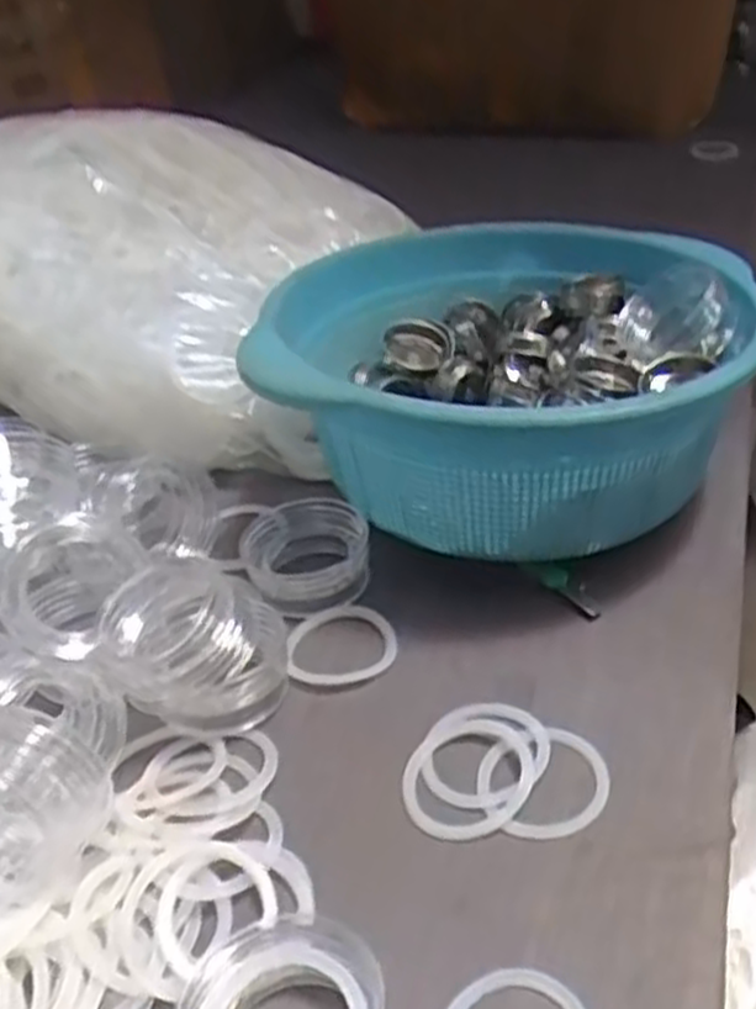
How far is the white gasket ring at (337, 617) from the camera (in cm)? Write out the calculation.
Edge pixels: (287, 646), (397, 646)
Actual size ≈ 5.7 cm
Size in the image = 397 - 287 = 110 px
Focal length ≈ 940 px
Depth = focal length * actual size / size in the image = 940 * 5.7 / 110 = 48.7 cm
